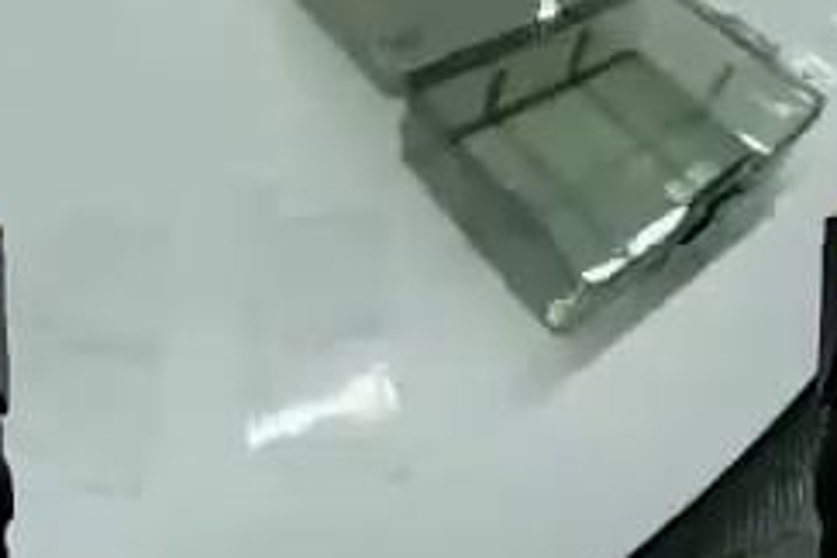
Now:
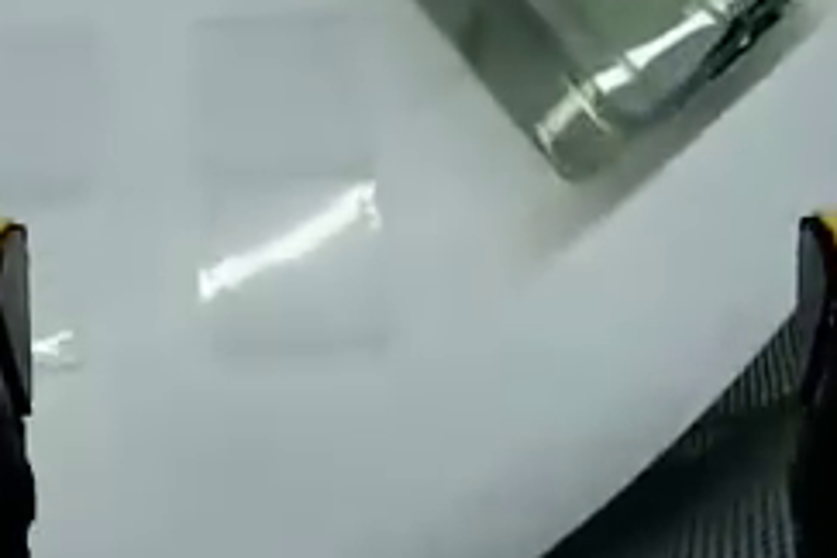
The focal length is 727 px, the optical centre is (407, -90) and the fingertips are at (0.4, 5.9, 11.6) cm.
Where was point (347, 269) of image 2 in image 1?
[367, 416]
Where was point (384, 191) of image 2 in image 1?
[400, 351]
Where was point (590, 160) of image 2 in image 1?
[575, 320]
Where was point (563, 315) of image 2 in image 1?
[552, 446]
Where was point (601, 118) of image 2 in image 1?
[576, 286]
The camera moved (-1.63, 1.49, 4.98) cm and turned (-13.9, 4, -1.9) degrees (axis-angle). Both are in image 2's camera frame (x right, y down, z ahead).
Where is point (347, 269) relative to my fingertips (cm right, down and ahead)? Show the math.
Match in image 1: (367, 416)
Lens distortion: too large to triangulate
Depth by eye ~ 17.8 cm
Right of the camera ~ -1.6 cm
Down from the camera ~ 9.7 cm
From the fingertips = (right, down, depth) - fingertips = (-1.6, 9.7, 17.8) - (0.4, 5.9, 11.6) = (-2.0, 3.8, 6.2) cm
Would closing now pinch that exact spot? no
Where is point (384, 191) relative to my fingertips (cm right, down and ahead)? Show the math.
Match in image 1: (400, 351)
Lens distortion: too large to triangulate
Depth by eye ~ 19.7 cm
Right of the camera ~ -0.7 cm
Down from the camera ~ 8.0 cm
From the fingertips = (right, down, depth) - fingertips = (-0.7, 8.0, 19.7) - (0.4, 5.9, 11.6) = (-1.1, 2.1, 8.1) cm
Would closing now pinch that exact spot? no
